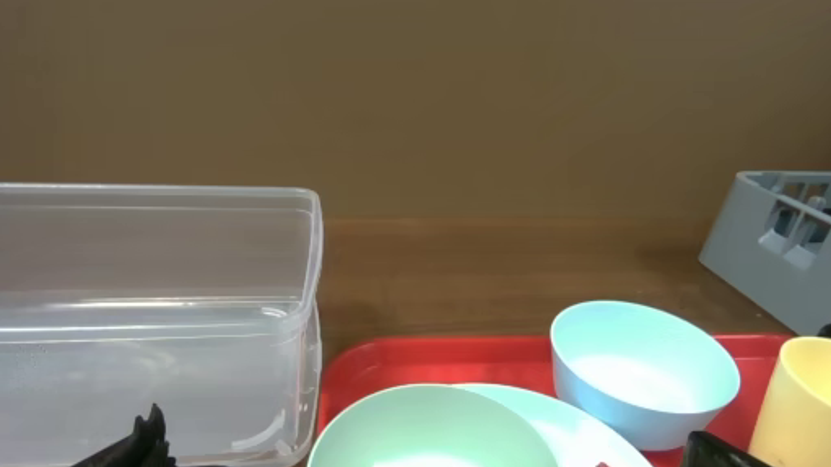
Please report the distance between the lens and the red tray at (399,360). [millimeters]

385 millimeters, roughly.

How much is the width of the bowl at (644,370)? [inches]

Around 4.6 inches across.

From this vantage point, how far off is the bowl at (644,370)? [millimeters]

Somewhere near 395 millimeters.

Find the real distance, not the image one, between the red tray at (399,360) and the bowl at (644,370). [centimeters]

Around 18.4 centimeters, point to point.

